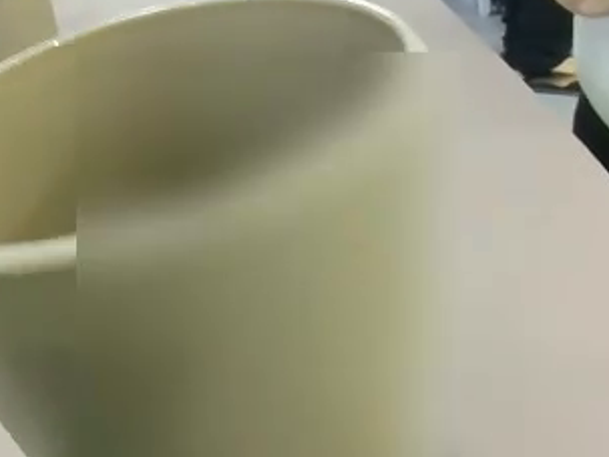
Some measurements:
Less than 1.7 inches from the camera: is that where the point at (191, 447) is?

No.

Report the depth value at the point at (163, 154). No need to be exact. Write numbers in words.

Six inches.

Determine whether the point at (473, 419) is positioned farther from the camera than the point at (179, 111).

Yes.

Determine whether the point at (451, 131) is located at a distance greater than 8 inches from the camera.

Yes.

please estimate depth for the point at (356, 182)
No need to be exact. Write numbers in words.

Three inches.

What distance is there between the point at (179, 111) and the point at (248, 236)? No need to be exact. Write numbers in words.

Three inches.

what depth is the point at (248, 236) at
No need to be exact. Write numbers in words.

Three inches.

